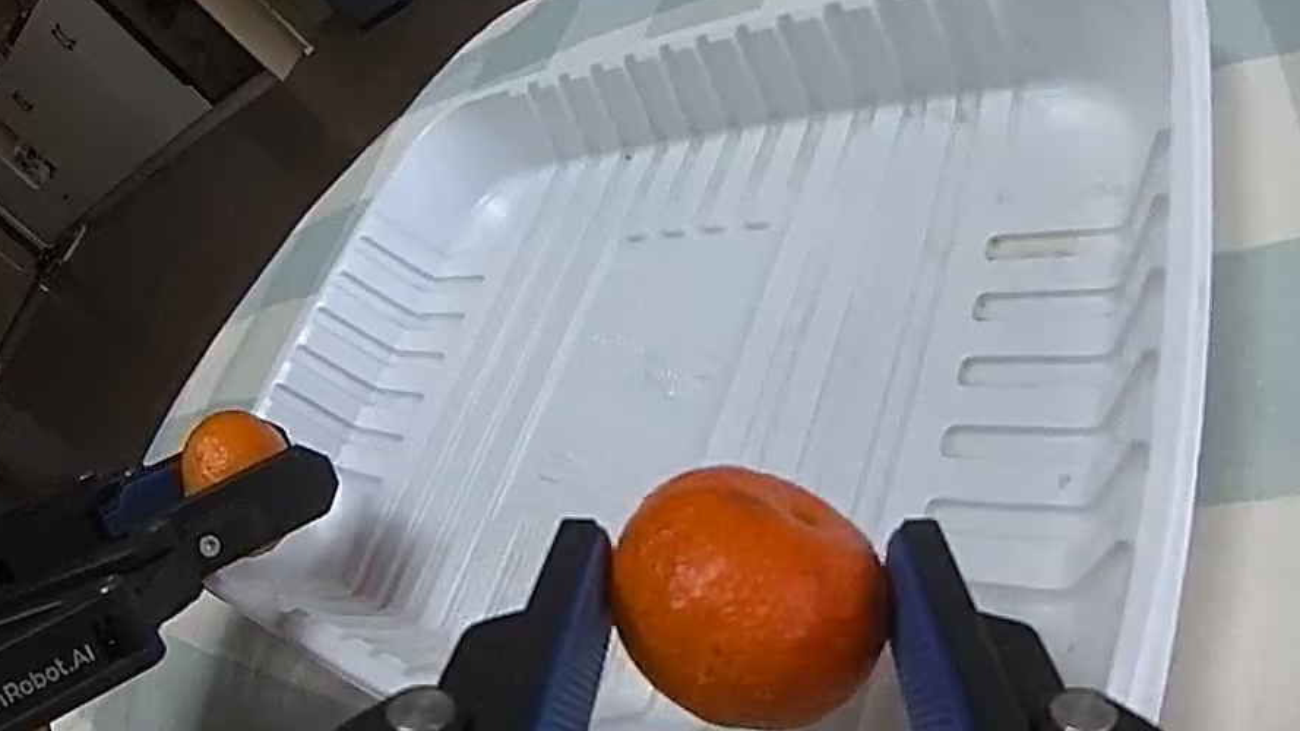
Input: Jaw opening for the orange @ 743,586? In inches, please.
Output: Roughly 1.4 inches.
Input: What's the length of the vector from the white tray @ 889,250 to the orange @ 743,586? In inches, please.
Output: Somewhere around 4.9 inches.
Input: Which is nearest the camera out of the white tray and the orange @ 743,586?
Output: The orange, I think.
